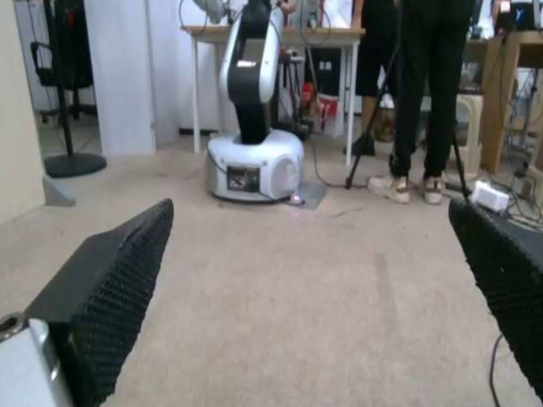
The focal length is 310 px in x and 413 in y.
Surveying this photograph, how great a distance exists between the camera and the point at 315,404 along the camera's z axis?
0.66 meters

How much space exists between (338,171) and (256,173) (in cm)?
69.8

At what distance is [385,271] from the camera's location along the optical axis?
1.08 metres

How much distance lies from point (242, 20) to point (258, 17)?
3.05 inches

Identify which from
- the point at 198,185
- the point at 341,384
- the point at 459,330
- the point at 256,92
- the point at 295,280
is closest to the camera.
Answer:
the point at 341,384

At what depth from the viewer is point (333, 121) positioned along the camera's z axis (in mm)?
2777

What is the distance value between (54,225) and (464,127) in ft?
7.68

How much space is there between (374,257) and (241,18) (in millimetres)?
1071

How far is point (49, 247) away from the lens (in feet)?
3.84

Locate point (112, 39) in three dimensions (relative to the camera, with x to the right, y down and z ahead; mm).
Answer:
(-993, -774, 2001)

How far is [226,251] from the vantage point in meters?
1.17

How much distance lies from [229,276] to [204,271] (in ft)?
0.29

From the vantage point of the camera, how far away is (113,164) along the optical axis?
201.6cm

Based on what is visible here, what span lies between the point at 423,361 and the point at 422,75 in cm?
110.6

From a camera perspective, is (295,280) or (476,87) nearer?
(295,280)

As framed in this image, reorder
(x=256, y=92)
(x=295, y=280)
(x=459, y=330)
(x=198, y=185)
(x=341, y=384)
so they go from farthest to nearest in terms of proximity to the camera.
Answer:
1. (x=198, y=185)
2. (x=256, y=92)
3. (x=295, y=280)
4. (x=459, y=330)
5. (x=341, y=384)

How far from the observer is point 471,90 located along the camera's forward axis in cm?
196.3

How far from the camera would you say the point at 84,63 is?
2.32 m

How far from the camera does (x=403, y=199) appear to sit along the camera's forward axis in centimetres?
161.2

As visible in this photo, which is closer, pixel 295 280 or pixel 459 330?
pixel 459 330

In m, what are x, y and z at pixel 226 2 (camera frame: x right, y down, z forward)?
(-0.259, -0.876, 1.830)

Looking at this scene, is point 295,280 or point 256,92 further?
point 256,92

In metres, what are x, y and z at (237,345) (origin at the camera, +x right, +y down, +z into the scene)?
(-0.085, 0.271, 0.799)
